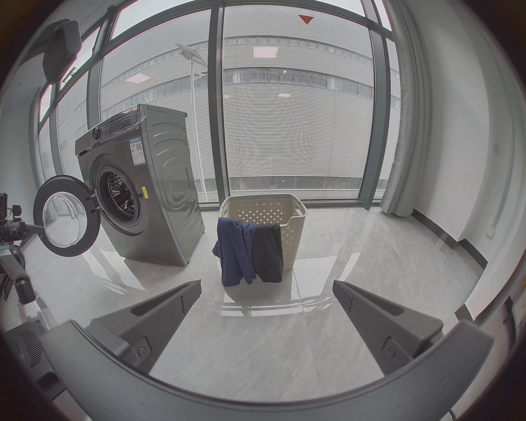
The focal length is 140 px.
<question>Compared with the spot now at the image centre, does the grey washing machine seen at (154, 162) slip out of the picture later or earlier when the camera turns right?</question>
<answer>earlier</answer>
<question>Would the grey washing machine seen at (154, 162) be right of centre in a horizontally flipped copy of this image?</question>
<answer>yes</answer>
